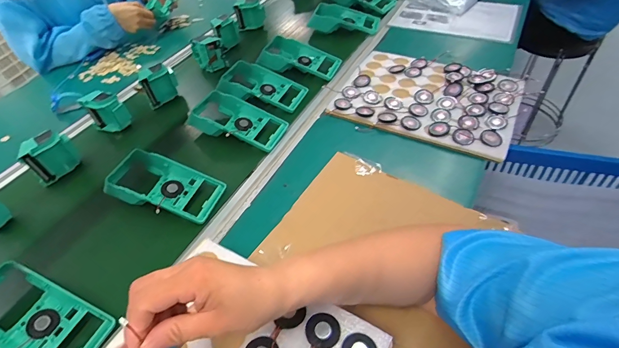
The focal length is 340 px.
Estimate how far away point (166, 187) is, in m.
0.52
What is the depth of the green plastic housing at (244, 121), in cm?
64.6
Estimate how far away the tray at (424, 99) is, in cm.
65.8
